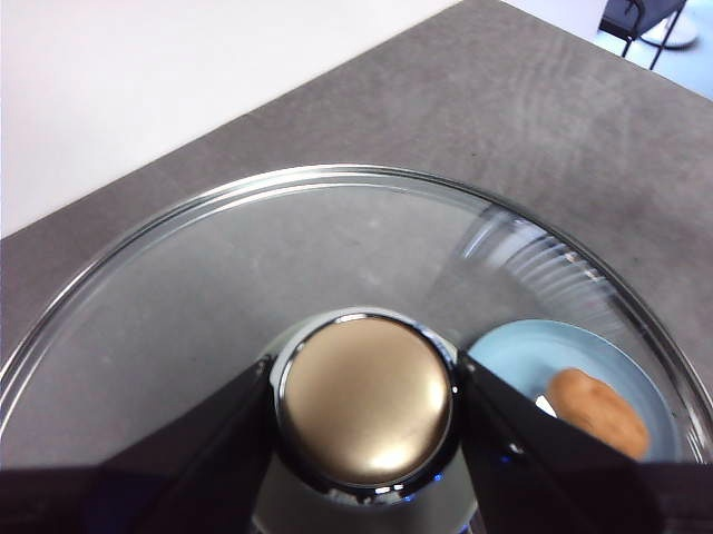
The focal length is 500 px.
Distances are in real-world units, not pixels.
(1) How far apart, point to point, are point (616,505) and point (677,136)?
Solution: ~81.8cm
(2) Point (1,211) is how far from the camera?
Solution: ~59.3cm
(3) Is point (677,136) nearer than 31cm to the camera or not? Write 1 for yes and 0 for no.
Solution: 0
